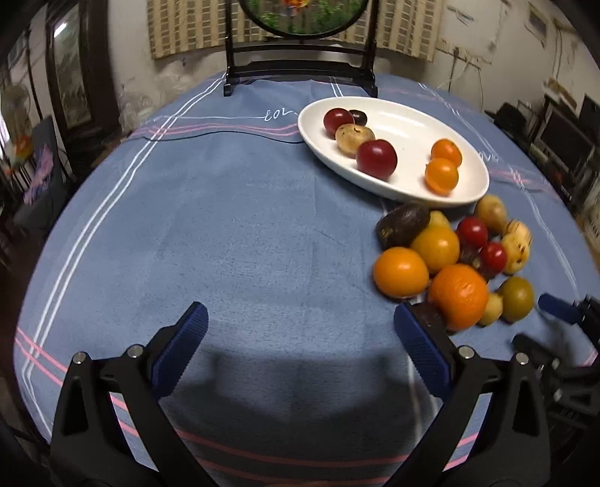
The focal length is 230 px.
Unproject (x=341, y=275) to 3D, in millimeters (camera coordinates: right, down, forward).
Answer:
(30, 27, 161)

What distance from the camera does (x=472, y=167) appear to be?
0.24 metres

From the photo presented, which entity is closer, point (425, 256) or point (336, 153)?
point (425, 256)

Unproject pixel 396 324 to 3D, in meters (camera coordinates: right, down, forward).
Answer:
(0.050, 0.045, 0.107)

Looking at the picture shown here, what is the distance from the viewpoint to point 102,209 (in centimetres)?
19.0

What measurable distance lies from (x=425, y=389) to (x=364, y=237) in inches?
4.95

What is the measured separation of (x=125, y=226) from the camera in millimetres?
181

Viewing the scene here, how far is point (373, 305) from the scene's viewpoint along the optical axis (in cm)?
14.7

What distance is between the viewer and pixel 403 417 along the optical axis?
0.309 feet

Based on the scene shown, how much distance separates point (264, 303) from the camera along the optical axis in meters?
0.15

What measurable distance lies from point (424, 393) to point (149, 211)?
276 mm

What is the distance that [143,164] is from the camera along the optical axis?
9.49 inches

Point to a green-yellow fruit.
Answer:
[517,298]

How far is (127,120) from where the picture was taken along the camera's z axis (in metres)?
0.86

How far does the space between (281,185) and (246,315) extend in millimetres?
129

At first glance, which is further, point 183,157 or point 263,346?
point 183,157

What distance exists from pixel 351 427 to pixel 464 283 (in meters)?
0.11

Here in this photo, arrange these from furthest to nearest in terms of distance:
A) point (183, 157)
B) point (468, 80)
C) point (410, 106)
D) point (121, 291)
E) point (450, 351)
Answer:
point (468, 80) > point (410, 106) > point (183, 157) > point (121, 291) > point (450, 351)

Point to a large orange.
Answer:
(458,295)
